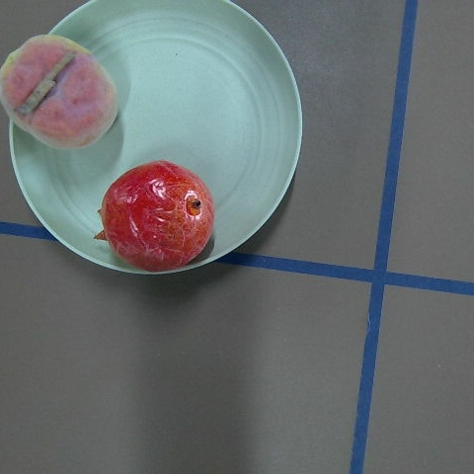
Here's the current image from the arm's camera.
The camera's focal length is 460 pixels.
Were the photo reflected across its horizontal midline, where would the red fruit at [158, 207] end up, right or left?

left

If the photo were cut along a vertical line running between the peach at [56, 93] and the red fruit at [158, 207], which piece would hold the peach, the right or left one?

left

Does hugging the right side of the frame give less or more clearance from the peach than hugging the left side?

more

In OpenGL-style texture coordinates with v = 0 at the bottom of the image, which has the smaller v, the peach or the red fruit at [158, 207]?

the red fruit

If you slide a card upward over the picture from the bottom, which of the red fruit at [158, 207] or the peach disappears sooner?

the red fruit

